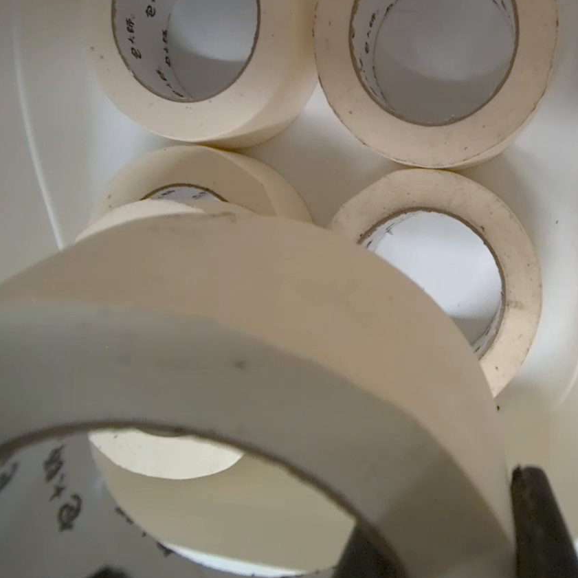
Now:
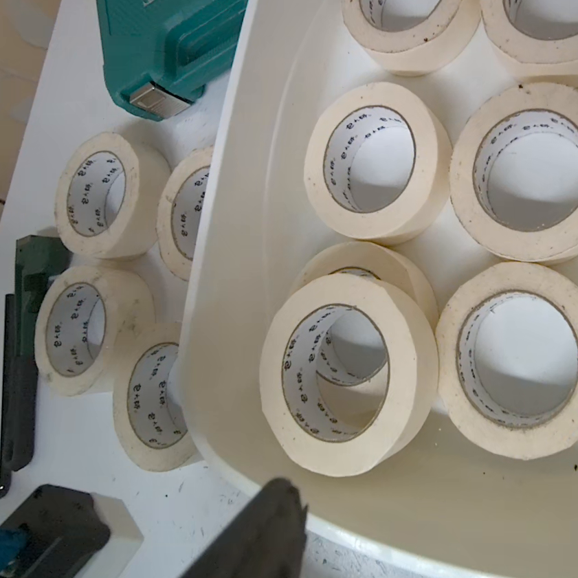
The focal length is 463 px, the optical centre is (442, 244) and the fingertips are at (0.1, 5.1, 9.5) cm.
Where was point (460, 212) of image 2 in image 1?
[334, 98]
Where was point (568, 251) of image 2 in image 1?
[488, 151]
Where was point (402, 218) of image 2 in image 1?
[248, 108]
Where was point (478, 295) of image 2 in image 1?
[367, 218]
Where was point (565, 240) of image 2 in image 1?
[484, 137]
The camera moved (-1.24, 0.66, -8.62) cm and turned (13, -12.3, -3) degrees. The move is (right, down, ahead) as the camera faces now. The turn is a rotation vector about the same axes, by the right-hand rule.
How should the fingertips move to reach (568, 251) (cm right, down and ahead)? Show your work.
Same point in image 1: (488, 151)
Lens distortion: small
With the camera's turn undone = (488, 151) rotated by (-13, 12.3, 3) degrees = (593, 261)
Shift in x = 593 - 568 = 25 px
Pixels from centre = 593 - 442 = 151 px
Depth = (focal length * move right - pixels from centre * move ahead) / shift = (463 * (-1.24) - 151 * (-8.62)) / 25 = (-574.12 - (-1301.62)) / 25 = 727.5 / 25 = 29.1 cm
Right of the camera = (x - centre x) * depth / focal length = (568 - 442) * 29.1 / 463 = 7.9 cm
Down from the camera = (y - centre y) * depth / focal length = (251 - 244) * 29.1 / 463 = 0.4 cm
Offset = (right, down, depth) - fingertips = (7.9, 0.4, 29.1) - (0.1, 5.1, 9.5) = (7.8, -4.7, 19.6) cm
Between the fingers? no
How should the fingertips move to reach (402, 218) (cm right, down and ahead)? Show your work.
Same point in image 1: (248, 108)
Lens distortion: small
With the camera's turn undone = (248, 108) rotated by (-13, 12.3, 3) degrees = (366, 215)
Shift in x = 366 - 402 = -36 px
Pixels from centre = 366 - 442 = -76 px
Depth = (focal length * move right - pixels from centre * move ahead) / shift = (463 * (-1.24) - (-76) * (-8.62)) / (-36) = (-574.12 - 655.12) / (-36) = -1229.24 / (-36) = 34.1 cm
Right of the camera = (x - centre x) * depth / focal length = (402 - 442) * 34.1 / 463 = -2.9 cm
Down from the camera = (y - centre y) * depth / focal length = (218 - 244) * 34.1 / 463 = -1.9 cm
Offset = (right, down, depth) - fingertips = (-2.9, -1.9, 34.1) - (0.1, 5.1, 9.5) = (-3.0, -7.0, 24.6) cm
Between the fingers? no
